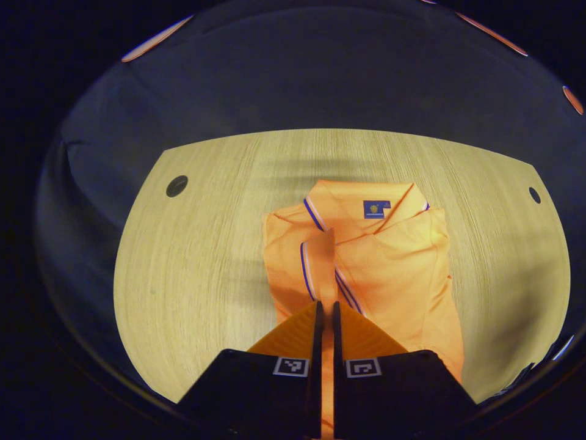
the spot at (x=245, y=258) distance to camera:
11 inches
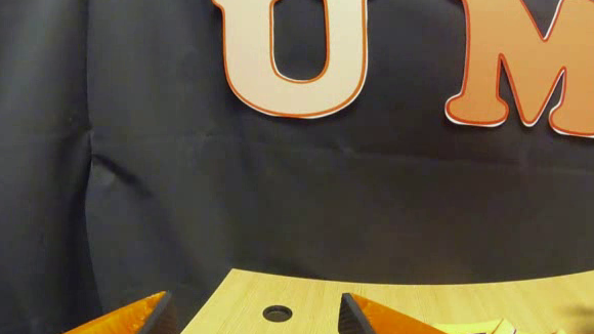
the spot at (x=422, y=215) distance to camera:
25 inches
